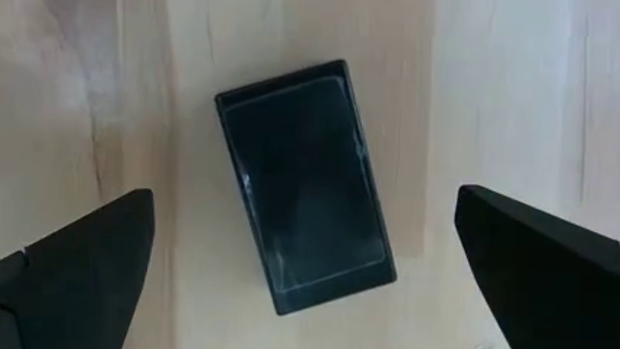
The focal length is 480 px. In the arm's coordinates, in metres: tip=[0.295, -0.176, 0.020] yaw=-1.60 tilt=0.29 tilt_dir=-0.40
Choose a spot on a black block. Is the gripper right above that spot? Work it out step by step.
Black block: pixel (307, 183)
Spot straight below the gripper: (310, 202)
Gap right in the image ≈ -0.001 m
Gap up in the image ≈ 0.005 m
Image right, in the arm's axes = (cos(yaw), sin(yaw)) = (cos(-1.60), sin(-1.60)) = (-0.029, -1.000)
Image up, in the arm's axes = (-sin(yaw), cos(yaw)) = (1.000, -0.029)
Move = gap right * image right + gap up * image up = -0.001 * (-0.029, -1.000) + 0.005 * (1.000, -0.029) = (0.005, 0.001) m
Target = tip + move = (0.295, -0.176) + (0.005, 0.001) = (0.300, -0.175) m
Length of the move = sqrt(0.005^2 + 0.001^2) = 0.005 m
Lined up (within 0.02 m)? 0.005 < 0.02, so yes
